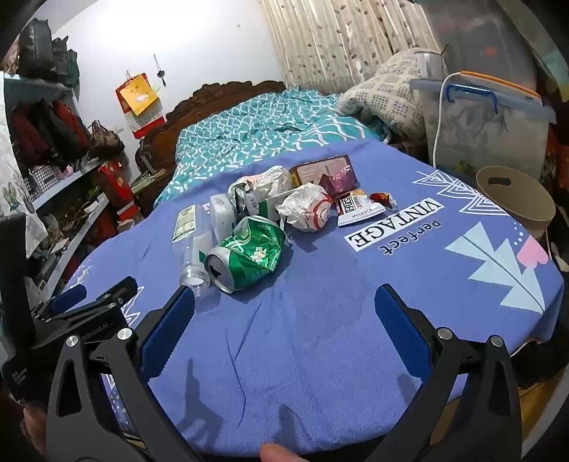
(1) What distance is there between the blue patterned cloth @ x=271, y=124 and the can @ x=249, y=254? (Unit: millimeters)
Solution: about 1267 millimeters
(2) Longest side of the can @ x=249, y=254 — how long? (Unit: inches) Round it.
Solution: about 4 inches
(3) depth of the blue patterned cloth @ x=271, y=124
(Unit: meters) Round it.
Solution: about 1.31 meters
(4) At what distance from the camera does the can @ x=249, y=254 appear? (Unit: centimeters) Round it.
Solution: about 25 centimeters
